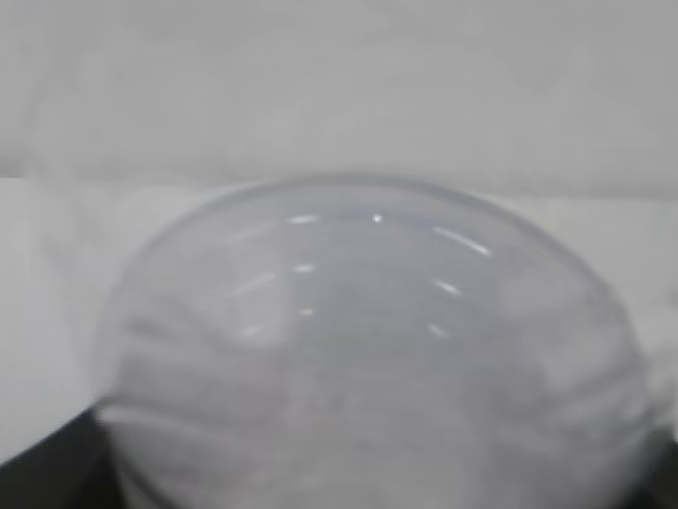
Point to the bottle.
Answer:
(375, 372)

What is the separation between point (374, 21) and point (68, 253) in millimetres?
197

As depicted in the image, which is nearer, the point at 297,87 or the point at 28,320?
the point at 28,320

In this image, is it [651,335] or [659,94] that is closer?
[651,335]

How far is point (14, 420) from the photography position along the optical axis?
211 mm

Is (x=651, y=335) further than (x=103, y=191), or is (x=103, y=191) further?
(x=103, y=191)

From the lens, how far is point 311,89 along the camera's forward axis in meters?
0.330

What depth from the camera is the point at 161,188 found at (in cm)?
35.1

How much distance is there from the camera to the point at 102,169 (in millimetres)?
367

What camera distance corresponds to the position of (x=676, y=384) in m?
0.228

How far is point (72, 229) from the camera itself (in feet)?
1.030

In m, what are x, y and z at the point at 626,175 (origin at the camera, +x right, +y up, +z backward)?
(0.179, 0.049, -0.359)

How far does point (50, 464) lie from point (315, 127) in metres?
0.290

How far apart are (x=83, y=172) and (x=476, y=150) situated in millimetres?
243

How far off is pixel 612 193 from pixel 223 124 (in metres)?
0.244

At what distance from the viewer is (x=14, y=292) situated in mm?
269

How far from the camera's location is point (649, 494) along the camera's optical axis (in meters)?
0.068

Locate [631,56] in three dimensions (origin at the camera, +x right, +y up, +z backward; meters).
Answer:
(0.159, 0.108, -0.313)
